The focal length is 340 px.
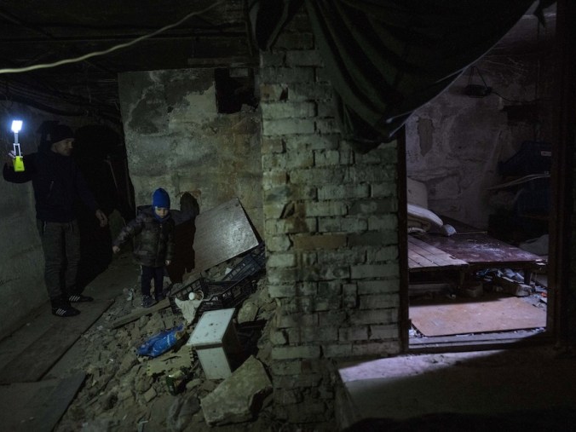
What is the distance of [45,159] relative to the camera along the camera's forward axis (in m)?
4.73

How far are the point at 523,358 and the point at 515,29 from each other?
496 centimetres

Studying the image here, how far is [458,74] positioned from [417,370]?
189cm

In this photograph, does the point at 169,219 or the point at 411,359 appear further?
the point at 169,219

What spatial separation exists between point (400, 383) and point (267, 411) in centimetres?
111

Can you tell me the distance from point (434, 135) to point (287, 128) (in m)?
5.54

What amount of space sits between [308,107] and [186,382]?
2663 millimetres

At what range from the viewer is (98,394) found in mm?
3274

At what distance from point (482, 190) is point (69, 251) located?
24.8 ft

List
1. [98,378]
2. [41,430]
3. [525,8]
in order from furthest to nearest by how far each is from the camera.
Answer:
[98,378] → [41,430] → [525,8]

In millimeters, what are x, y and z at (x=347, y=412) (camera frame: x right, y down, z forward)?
(383, 1276, 2224)

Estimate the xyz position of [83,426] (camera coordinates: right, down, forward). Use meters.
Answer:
(-1.77, 1.82, 2.93)

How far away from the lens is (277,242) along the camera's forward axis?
7.87 ft

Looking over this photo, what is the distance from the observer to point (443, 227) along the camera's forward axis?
5.39 metres

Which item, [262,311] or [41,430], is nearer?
[41,430]

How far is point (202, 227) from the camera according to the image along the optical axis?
5239 millimetres

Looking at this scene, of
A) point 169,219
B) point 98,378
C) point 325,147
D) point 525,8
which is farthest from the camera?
point 169,219

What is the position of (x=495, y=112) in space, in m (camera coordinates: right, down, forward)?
(4.09, -2.05, 6.81)

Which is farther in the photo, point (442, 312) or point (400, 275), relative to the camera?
point (442, 312)

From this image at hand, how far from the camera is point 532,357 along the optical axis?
97.4 inches

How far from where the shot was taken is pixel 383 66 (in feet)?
5.85

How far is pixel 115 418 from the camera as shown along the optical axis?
296 cm

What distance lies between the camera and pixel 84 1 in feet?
8.57
